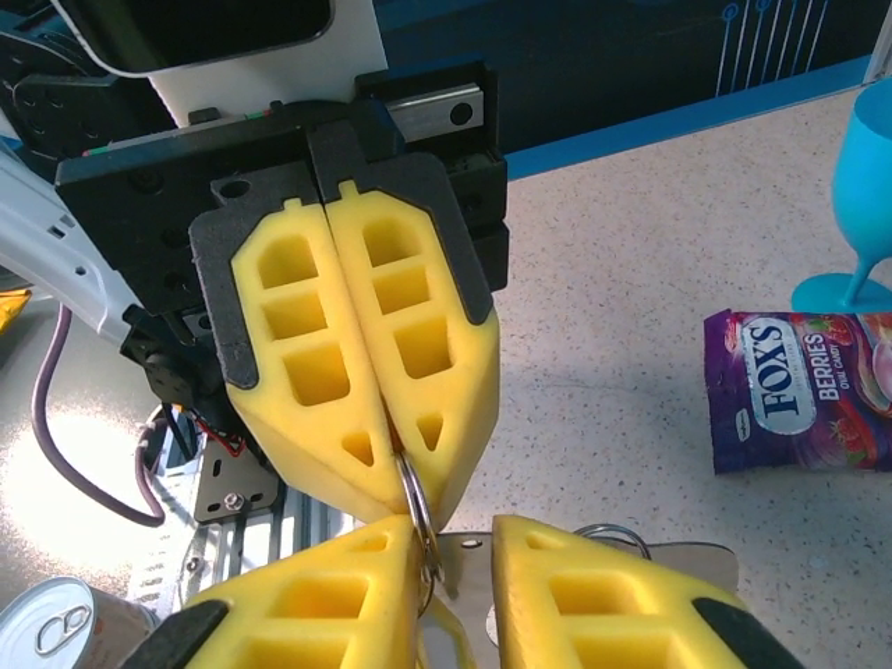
Is the gripper to the right or left of the purple candy packet at 802,390 in the image?
Answer: left
Which way, right or left, must a person slide the blue cup at 864,209 in this image to put it in line with the gripper?
Answer: left
Answer up or down. In the frame, which way is the purple candy packet at 802,390 from the blue cup at 864,209?
Answer: down
Say the robot moves its gripper 100 mm forward in the direction it's pointing. Would the fingertips end up past where they'd be level with the purple candy packet at 802,390?
Answer: nope
